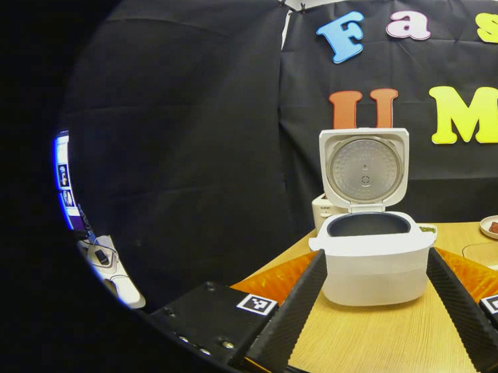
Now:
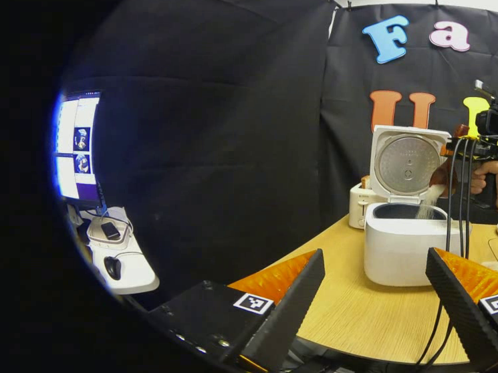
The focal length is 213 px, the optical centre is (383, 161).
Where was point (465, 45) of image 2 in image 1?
[425, 33]
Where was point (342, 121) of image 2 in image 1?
[303, 129]
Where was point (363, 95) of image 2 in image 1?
[322, 99]
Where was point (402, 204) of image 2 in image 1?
[363, 214]
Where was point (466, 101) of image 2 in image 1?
[432, 92]
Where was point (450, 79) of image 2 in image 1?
[412, 70]
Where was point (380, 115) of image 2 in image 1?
[341, 118]
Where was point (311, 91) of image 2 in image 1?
[268, 100]
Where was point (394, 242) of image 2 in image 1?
[340, 264]
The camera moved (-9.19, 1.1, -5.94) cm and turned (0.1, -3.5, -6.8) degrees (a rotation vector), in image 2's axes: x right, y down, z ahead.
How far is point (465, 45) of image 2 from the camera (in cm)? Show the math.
Same point in image 1: (425, 33)
Lens distortion: too large to triangulate
Estimated depth ≈ 92.2 cm
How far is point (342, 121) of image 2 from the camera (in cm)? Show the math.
Same point in image 1: (303, 129)
Lens distortion: too large to triangulate
Estimated depth ≈ 102.3 cm
